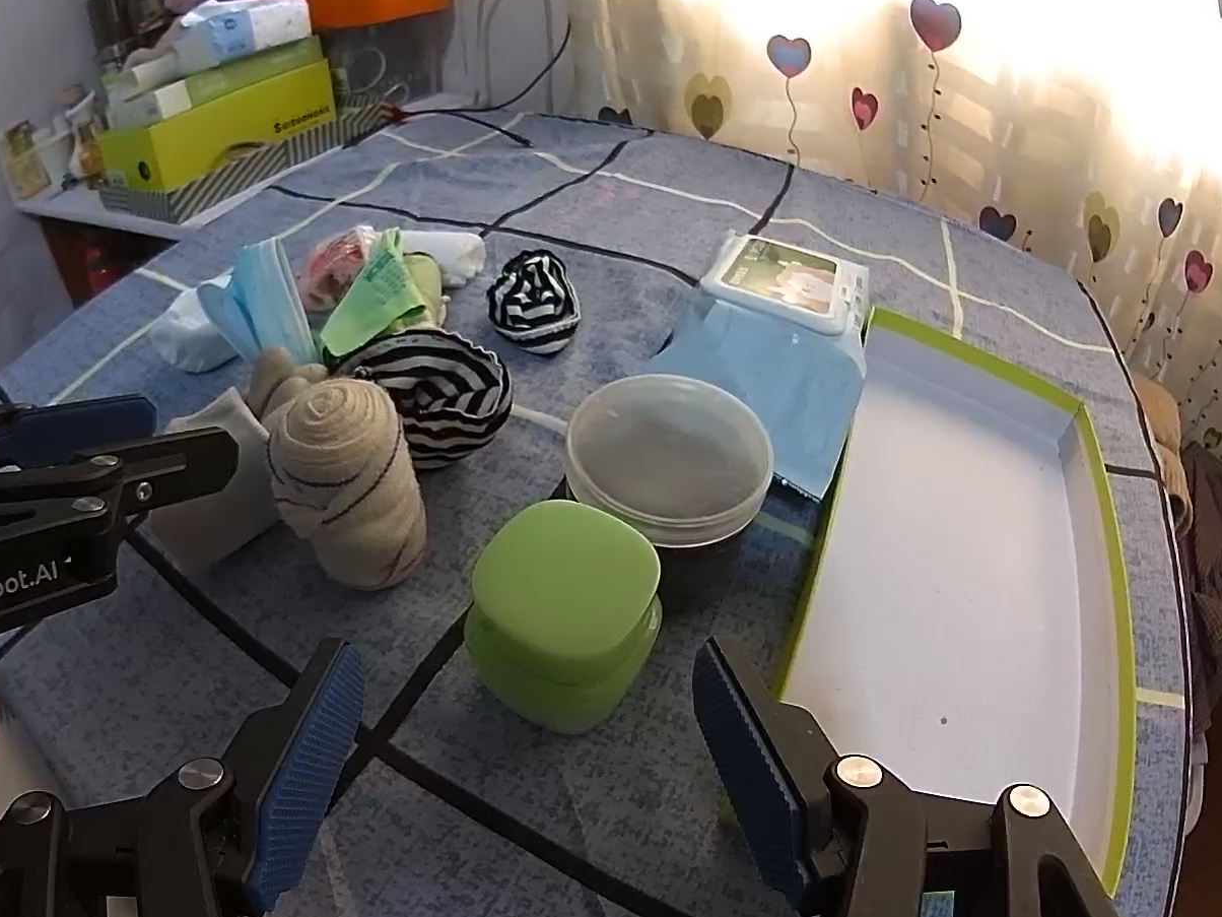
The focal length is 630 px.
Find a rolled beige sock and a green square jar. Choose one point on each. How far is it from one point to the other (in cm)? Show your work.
Rolled beige sock: at (349, 481), depth ≈ 18.7 cm
Green square jar: at (567, 608), depth ≈ 16.1 cm
Difference across the image ≈ 7.3 cm
Depth difference = 18.7 - 16.1 = 2.6 cm
Distance = √(difference across the image² + depth difference²) = √(7.3² + 2.6²) = 7.7 cm
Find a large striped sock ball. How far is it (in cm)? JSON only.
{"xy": [440, 395], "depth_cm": 25.7}
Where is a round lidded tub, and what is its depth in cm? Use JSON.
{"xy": [669, 456], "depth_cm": 20.0}
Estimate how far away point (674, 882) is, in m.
0.156
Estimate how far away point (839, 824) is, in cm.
6.7
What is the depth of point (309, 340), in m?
0.280
